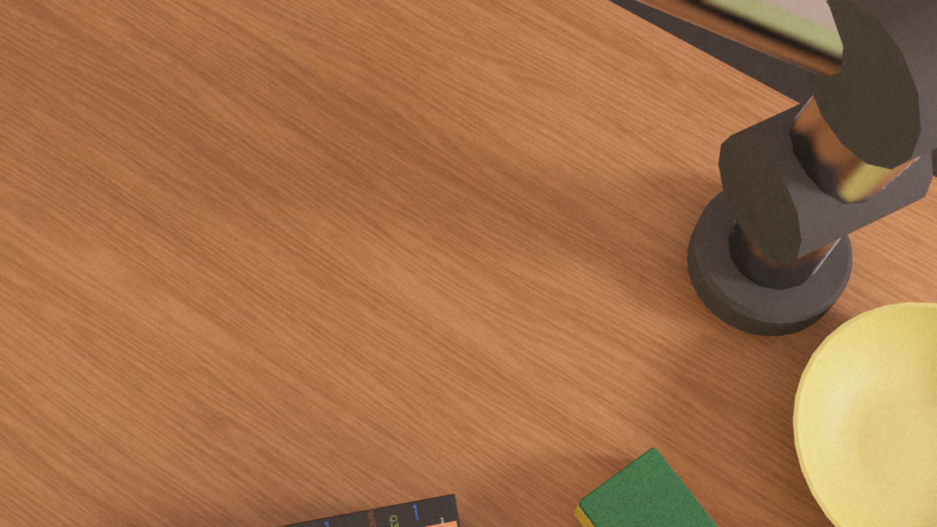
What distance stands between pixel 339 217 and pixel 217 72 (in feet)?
0.54

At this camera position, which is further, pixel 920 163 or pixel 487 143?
pixel 487 143

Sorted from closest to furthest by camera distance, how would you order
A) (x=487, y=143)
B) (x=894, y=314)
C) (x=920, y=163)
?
(x=920, y=163) → (x=894, y=314) → (x=487, y=143)

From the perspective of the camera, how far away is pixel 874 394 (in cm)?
80.2

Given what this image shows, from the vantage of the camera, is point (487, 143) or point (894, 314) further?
point (487, 143)

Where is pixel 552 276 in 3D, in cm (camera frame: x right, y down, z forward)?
(6.2, 1.0, 84.1)

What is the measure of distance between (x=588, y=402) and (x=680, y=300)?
10.5 centimetres

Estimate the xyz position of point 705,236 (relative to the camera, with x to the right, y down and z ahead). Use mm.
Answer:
(171, -20, 816)

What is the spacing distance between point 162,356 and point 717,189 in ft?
1.42

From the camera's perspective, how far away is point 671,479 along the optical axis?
74.4 centimetres

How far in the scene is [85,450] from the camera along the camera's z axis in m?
0.79

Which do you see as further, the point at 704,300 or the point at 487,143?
the point at 487,143

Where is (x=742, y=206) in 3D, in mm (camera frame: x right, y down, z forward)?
(174, -36, 721)

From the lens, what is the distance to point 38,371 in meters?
0.81

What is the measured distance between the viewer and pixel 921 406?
0.80 m

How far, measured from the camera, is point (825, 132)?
618mm

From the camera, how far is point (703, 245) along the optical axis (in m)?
0.81

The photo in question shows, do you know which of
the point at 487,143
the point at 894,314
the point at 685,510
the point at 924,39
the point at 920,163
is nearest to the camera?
the point at 924,39

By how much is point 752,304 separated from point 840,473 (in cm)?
13.0

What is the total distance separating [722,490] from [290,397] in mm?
308

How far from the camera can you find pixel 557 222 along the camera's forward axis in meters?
0.86

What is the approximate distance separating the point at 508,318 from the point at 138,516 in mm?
292

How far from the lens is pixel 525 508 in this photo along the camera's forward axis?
774 millimetres
